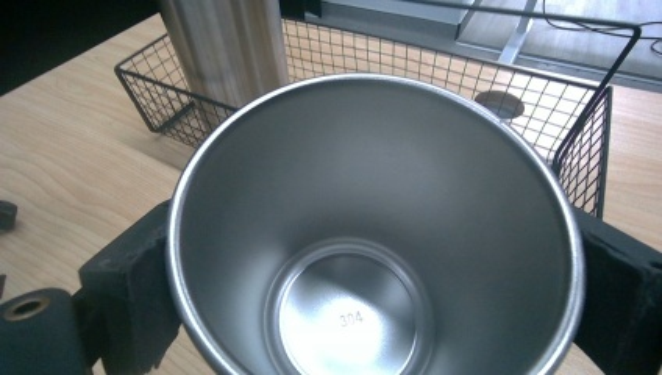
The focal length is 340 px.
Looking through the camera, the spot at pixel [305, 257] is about 0.113 meters away.
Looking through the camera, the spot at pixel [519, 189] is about 0.079 meters away.
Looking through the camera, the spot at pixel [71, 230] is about 0.284 meters away.
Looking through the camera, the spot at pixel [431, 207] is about 0.097 meters away.
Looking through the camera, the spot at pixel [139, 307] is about 0.061 meters away.
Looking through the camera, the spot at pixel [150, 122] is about 0.344 meters away.
